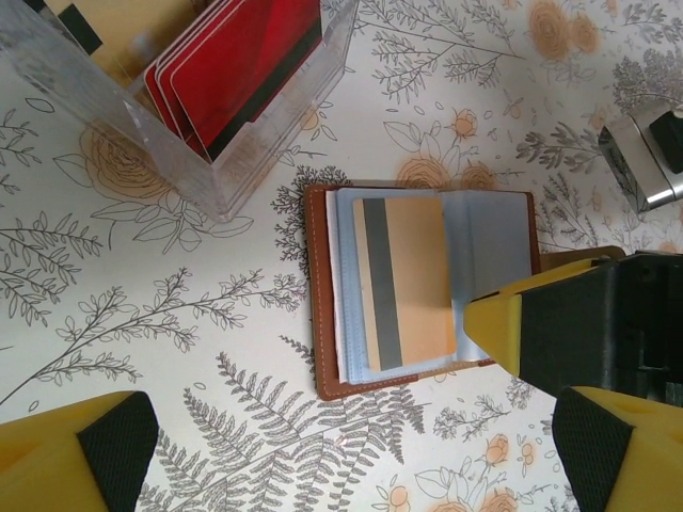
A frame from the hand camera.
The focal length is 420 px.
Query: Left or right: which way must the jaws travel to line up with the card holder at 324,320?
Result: left
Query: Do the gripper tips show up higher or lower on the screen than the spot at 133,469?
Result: higher
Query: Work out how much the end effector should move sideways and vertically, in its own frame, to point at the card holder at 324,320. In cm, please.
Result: 1 cm to the left; 4 cm down
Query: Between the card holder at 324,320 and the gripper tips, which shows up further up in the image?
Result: the card holder at 324,320
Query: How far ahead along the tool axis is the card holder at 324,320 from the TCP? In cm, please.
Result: approximately 9 cm
